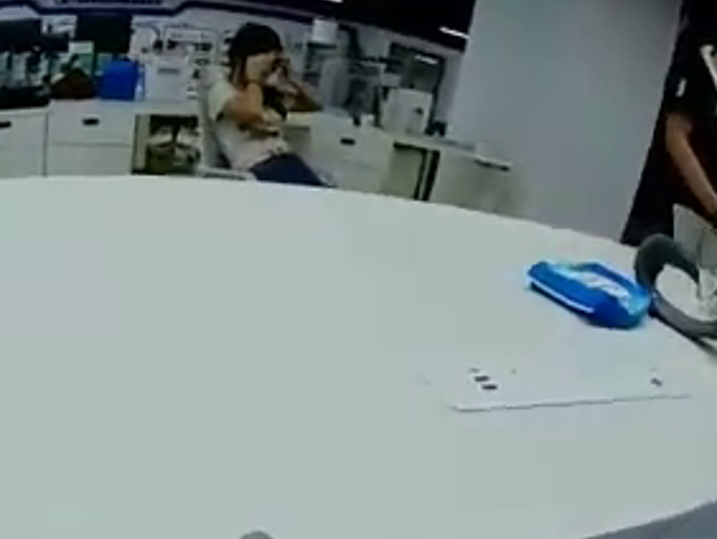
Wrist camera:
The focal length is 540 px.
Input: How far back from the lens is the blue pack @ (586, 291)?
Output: ~54.4 cm
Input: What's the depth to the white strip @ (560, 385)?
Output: ~37.0 cm
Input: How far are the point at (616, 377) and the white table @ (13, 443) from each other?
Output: ~43.1 cm
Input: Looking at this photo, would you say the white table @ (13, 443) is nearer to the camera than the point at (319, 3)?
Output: Yep
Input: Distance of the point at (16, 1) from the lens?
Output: ~438.6 cm
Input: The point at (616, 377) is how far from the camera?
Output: ~41.1 cm
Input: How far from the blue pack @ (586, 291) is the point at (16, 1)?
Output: ~620.7 cm
